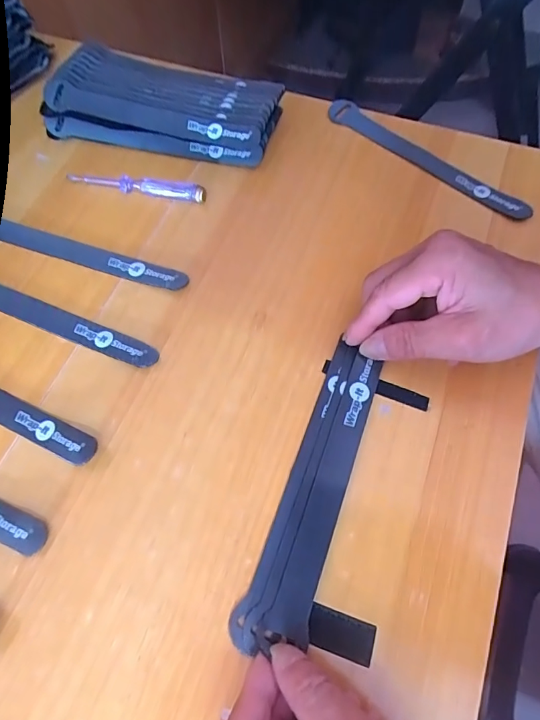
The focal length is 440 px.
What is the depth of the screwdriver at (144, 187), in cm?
36.8
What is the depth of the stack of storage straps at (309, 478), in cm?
26.4
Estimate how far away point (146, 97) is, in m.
0.375
